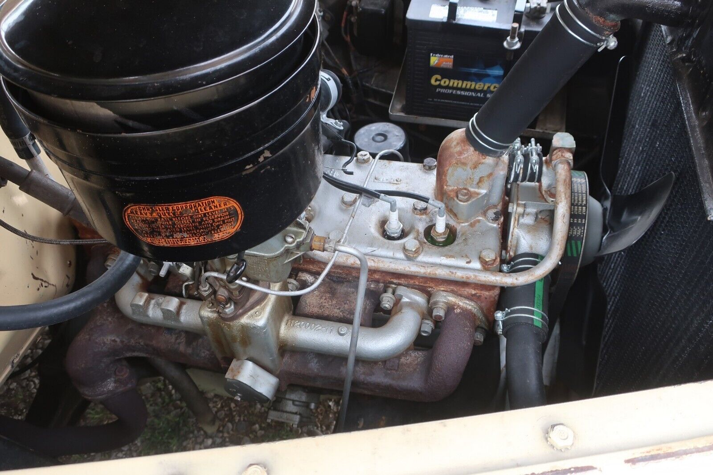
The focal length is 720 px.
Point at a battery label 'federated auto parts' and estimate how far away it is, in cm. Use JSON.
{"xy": [463, 78], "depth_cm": 115.5}
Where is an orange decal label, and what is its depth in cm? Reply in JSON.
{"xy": [185, 222], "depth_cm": 60.5}
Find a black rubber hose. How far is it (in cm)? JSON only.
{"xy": [526, 335], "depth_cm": 82.1}
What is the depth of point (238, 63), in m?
0.549
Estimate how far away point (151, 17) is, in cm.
55.1
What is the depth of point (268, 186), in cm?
61.6
